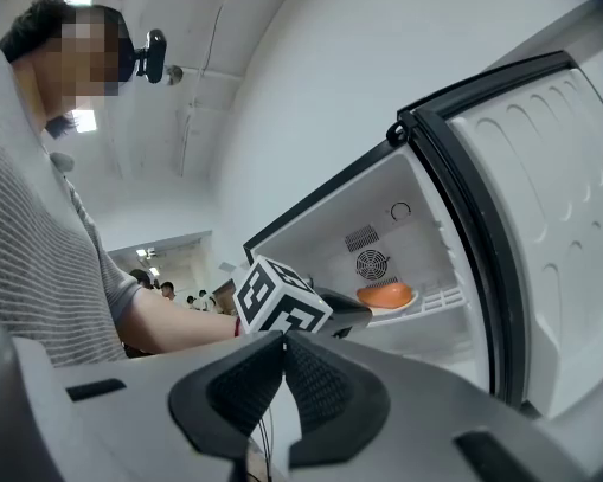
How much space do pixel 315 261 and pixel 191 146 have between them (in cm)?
261.9

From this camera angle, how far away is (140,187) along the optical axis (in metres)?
2.063

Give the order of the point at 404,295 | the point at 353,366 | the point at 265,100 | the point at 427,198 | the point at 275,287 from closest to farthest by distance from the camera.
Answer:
the point at 353,366 < the point at 275,287 < the point at 427,198 < the point at 404,295 < the point at 265,100

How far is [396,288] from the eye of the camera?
1.009 ft

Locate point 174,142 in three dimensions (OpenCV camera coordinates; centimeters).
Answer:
(-182.4, -147.9, 206.5)

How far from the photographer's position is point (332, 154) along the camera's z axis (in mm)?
1096

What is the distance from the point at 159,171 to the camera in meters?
2.338

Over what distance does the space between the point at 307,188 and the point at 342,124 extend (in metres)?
0.505

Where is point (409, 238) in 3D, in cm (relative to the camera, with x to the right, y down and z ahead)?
(26.1, -0.7, 40.6)

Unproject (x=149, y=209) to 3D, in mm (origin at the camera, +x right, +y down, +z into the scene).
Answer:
(-2215, -494, 2081)

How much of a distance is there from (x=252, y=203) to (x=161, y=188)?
1.764 meters

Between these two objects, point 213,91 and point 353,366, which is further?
point 213,91

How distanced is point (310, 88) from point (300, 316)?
4.678ft

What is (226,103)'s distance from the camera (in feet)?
5.674

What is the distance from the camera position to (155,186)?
222.9cm

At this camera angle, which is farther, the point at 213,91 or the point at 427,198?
the point at 213,91

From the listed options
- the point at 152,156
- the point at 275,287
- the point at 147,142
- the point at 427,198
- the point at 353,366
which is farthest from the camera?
the point at 152,156

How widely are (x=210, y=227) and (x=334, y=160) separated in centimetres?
223.5

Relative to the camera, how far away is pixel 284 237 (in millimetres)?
400

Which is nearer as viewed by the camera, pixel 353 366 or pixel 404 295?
pixel 353 366

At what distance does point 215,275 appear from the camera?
335.6cm

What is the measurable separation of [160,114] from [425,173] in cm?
273.5

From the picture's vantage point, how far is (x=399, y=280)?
0.430 metres
